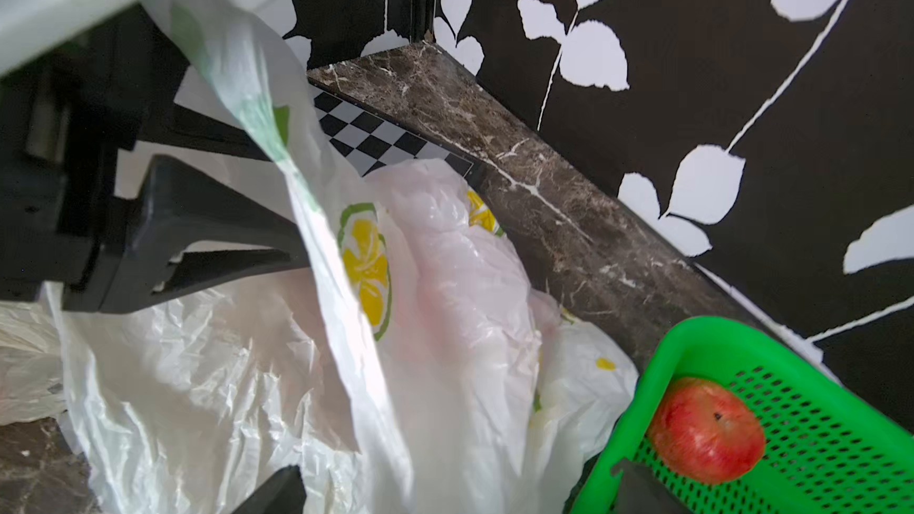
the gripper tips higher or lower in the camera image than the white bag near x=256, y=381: lower
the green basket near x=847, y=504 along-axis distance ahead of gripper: 11.9 cm
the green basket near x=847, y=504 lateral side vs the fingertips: right
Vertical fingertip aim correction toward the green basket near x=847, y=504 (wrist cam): down
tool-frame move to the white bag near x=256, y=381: 10.4 cm left; 3.3 cm down; 7.5 cm forward
